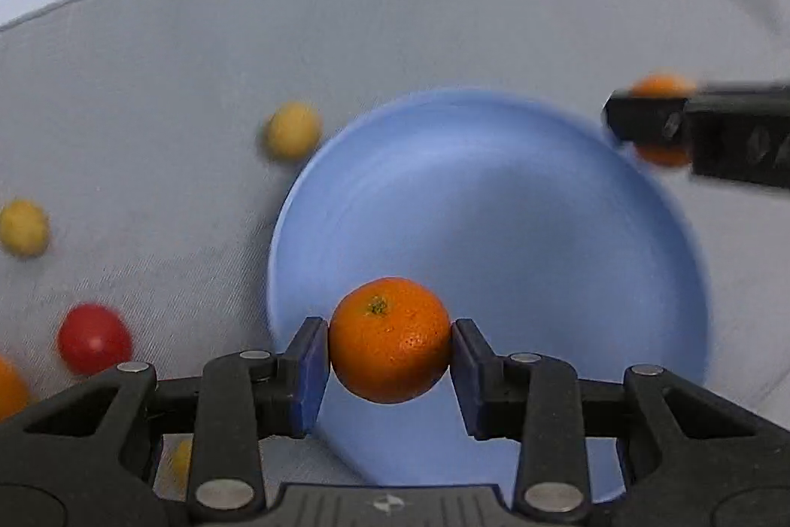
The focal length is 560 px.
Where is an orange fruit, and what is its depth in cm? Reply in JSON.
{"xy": [389, 330], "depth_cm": 13.5}
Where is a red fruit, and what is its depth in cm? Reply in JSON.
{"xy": [92, 339], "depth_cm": 18.9}
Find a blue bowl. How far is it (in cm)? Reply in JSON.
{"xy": [505, 204], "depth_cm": 26.9}
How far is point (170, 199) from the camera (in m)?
0.252
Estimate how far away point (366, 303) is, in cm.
14.2
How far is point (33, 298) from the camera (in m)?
0.213
